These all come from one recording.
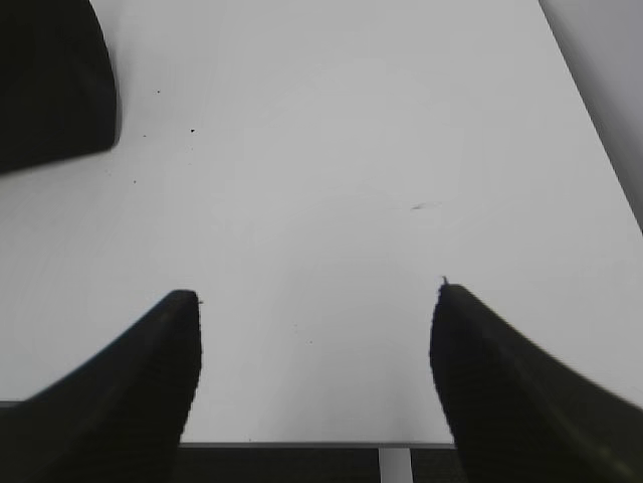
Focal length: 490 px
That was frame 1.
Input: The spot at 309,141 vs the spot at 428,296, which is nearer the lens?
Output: spot at 428,296
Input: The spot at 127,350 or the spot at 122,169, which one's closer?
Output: spot at 127,350
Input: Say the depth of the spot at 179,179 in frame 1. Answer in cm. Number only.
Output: 41.0
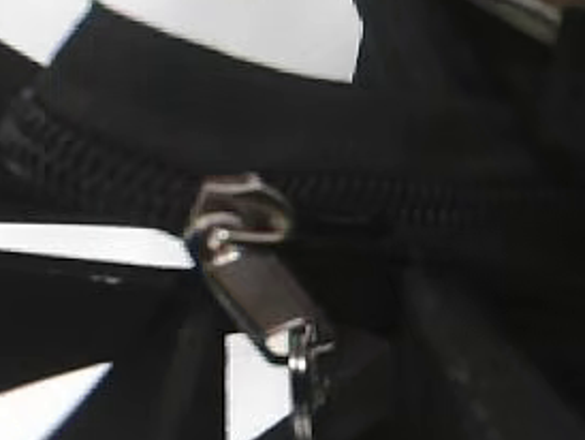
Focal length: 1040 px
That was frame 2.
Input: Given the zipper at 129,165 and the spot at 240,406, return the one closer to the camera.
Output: zipper at 129,165
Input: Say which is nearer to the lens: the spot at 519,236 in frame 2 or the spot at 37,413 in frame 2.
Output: spot at 519,236 in frame 2
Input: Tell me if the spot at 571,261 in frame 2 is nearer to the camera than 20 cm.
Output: Yep
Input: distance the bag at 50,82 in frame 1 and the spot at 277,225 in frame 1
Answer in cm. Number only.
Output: 20.0
